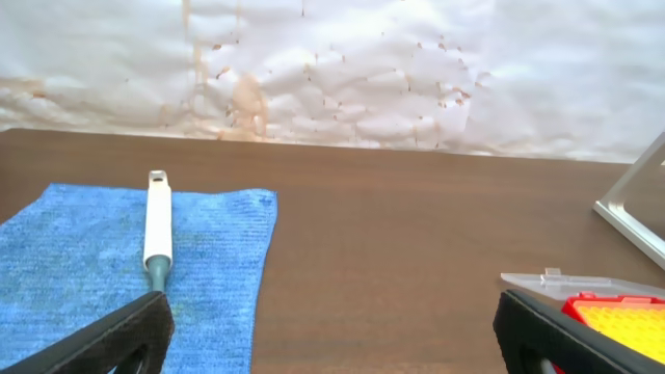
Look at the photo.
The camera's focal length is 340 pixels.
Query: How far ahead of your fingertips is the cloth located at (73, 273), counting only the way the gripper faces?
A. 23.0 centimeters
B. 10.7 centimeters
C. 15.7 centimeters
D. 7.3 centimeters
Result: C.
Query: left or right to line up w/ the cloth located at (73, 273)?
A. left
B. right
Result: A.
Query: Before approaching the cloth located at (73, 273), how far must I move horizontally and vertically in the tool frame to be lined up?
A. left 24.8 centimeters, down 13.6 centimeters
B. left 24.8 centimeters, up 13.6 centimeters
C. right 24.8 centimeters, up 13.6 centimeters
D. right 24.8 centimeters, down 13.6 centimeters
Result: A.
